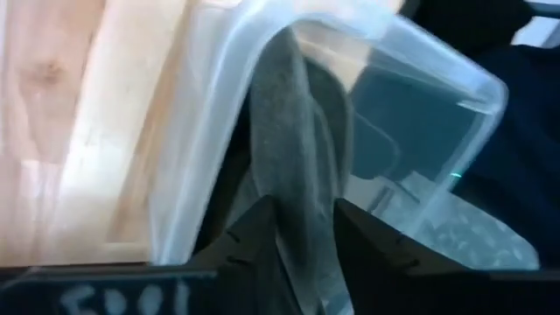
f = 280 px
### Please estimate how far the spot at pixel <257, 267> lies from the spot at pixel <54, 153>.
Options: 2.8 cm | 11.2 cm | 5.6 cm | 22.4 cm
22.4 cm

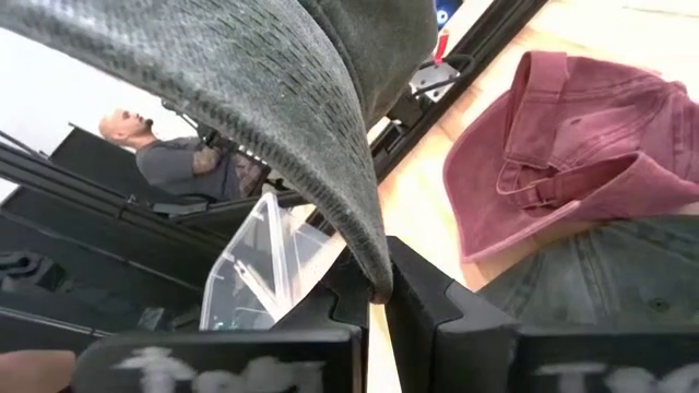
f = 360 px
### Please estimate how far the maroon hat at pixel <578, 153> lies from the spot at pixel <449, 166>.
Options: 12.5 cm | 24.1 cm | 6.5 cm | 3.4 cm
12.5 cm

